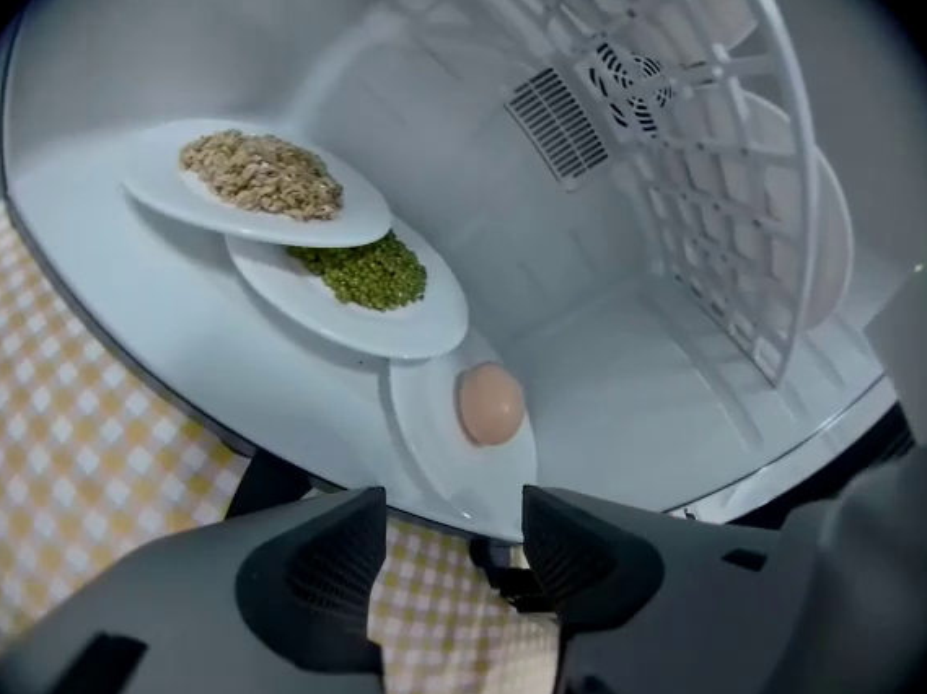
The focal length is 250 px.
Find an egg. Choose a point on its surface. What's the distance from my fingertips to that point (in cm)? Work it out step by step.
Where the fingertips would meet: pixel (471, 478), depth ≈ 11.0 cm
Egg: pixel (491, 403), depth ≈ 14.8 cm
Forward = object depth − fingertip depth = 14.8 − 11.0 = 3.8 cm
Right of the fingertips ≈ 1.5 cm
Down from the fingertips ≈ -3.0 cm
Distance = √(forward² + right² + down²) = √(3.8² + 1.5² + (-3.0)²) = 5.1 cm
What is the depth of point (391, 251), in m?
0.146
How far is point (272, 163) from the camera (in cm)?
8.2
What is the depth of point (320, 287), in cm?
10.0
